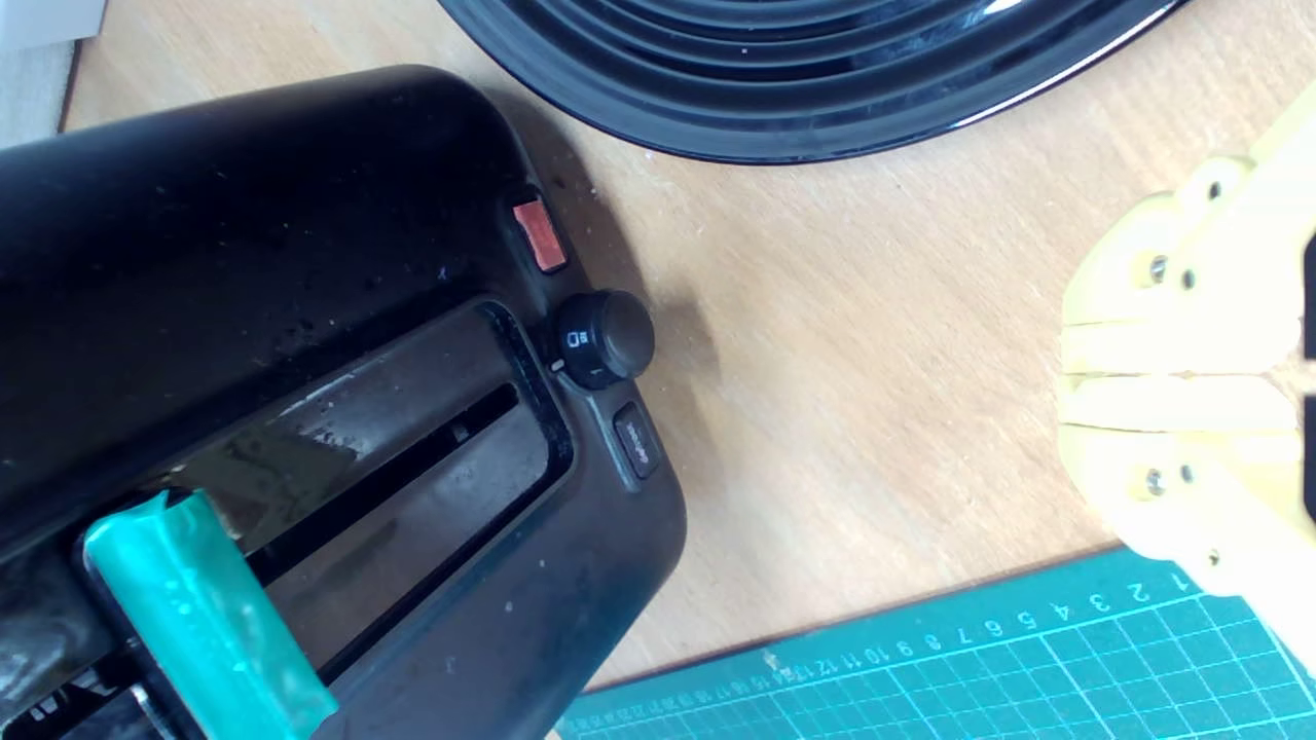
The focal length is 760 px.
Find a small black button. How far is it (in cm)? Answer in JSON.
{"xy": [637, 438], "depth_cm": 31.0}
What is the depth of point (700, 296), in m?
0.321
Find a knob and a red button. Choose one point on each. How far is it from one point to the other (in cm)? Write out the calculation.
Knob: at (605, 325), depth ≈ 27.7 cm
Red button: at (532, 214), depth ≈ 28.6 cm
Offset across the image ≈ 5.0 cm
Depth offset = 28.6 - 27.7 = 0.9 cm
Straight-line distance = sqrt(offset across the image^2 + depth offset^2) = sqrt(5.0^2 + 0.9^2) = 5.1 cm
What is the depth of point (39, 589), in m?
0.154
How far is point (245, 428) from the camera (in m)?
0.191
